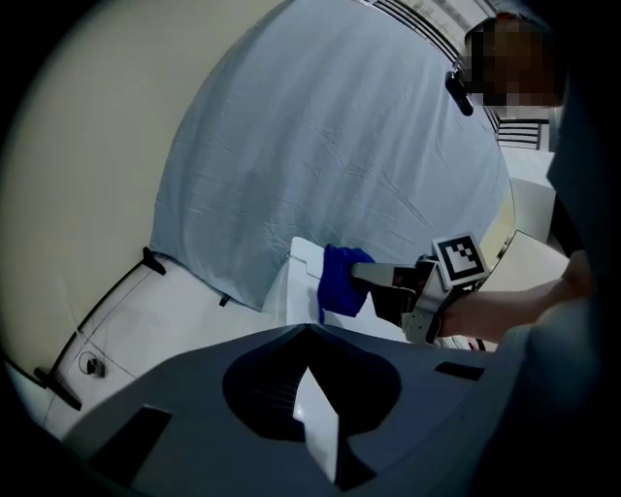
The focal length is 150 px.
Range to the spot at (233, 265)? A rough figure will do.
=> 67 cm
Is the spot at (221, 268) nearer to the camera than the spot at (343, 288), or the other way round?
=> the spot at (343, 288)
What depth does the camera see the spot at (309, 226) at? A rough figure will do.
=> 62 cm
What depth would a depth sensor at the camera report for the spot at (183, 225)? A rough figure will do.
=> 58 cm
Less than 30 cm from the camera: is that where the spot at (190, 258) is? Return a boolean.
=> false
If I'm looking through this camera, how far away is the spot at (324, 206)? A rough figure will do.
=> 59 cm
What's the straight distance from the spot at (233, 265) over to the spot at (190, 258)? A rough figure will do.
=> 26 cm
